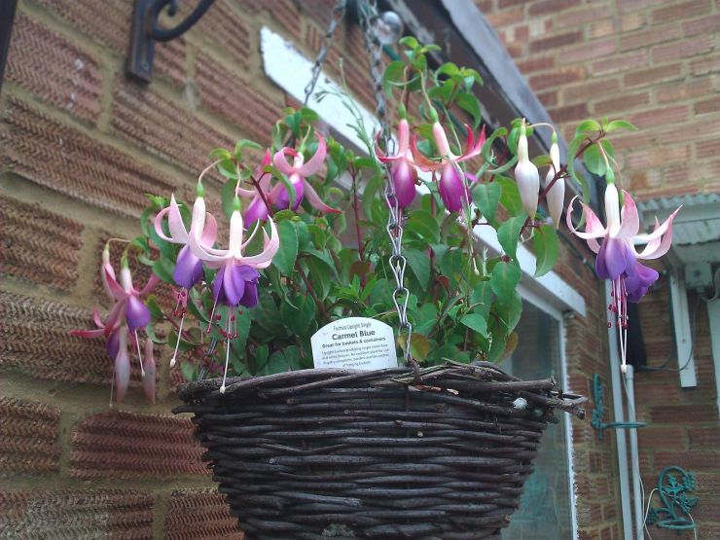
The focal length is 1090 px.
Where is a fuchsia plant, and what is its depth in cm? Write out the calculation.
Pixel: (351, 262)
Edges: (79, 335), (672, 218)
Span in pixels = √((672 − 79)² + (335 − 218)²) = 604 px
Physical span ≈ 48.9 cm
Depth = focal length × physical span / span in pixels = 1090 × 48.9 / 604 = 88.2 cm
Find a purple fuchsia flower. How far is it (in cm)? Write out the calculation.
Pixel: (187, 257)
Edges: (171, 366), (206, 167)
Span in pixels = √((206 − 171)² + (366 − 167)²) = 202 px
Physical span ≈ 14.7 cm
Depth = focal length × physical span / span in pixels = 1090 × 14.7 / 202 = 79.3 cm
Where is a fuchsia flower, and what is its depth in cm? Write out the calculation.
Pixel: (233, 267)
Edges: (223, 391), (234, 198)
Span in pixels = √((234 − 223)² + (391 − 198)²) = 193 px
Physical span ≈ 13.7 cm
Depth = focal length × physical span / span in pixels = 1090 × 13.7 / 193 = 77.4 cm
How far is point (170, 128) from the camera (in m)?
1.100
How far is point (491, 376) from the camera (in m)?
0.782
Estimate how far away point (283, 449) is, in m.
0.774
